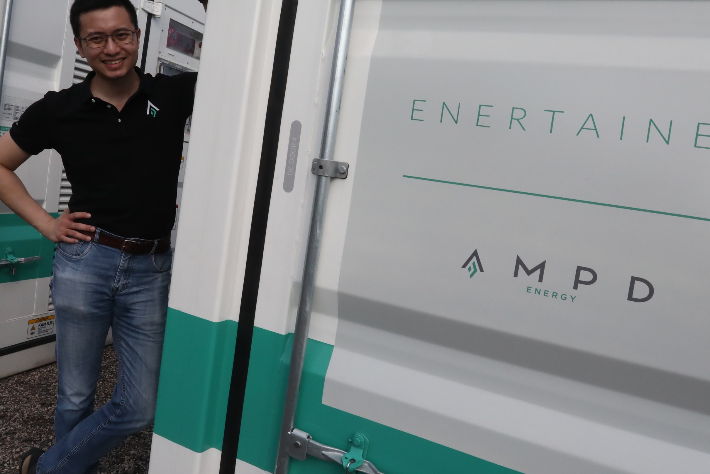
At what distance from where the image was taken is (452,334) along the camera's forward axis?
130cm

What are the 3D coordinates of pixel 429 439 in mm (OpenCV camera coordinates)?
(152, 422, 1305)

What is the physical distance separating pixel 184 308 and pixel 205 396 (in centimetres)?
22

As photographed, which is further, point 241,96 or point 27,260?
point 27,260

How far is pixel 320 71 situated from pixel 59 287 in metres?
1.23

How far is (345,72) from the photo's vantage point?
1341 mm

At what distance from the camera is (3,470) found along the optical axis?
8.00ft

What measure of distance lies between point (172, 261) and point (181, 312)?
29 centimetres

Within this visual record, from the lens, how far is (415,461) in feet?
4.33

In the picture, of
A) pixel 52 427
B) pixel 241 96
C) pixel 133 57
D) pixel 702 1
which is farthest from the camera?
pixel 52 427

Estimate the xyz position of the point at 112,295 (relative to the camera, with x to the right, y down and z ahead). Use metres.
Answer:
(-0.82, 0.20, 1.98)

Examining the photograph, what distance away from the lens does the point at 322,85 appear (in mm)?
1357

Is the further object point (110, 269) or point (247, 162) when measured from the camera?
point (110, 269)

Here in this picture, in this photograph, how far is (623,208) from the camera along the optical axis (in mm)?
1153

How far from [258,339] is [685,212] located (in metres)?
0.93

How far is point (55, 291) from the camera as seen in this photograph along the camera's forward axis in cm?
197

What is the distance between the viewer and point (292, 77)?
4.54 ft

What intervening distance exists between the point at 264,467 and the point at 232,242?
537mm

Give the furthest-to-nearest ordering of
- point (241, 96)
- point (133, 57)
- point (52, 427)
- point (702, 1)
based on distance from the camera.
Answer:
point (52, 427) → point (133, 57) → point (241, 96) → point (702, 1)

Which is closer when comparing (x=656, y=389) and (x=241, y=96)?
(x=656, y=389)

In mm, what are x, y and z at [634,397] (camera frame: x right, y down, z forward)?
(521, 298, 1187)

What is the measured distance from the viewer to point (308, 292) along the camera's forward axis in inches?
53.3

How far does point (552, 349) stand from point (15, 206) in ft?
5.99
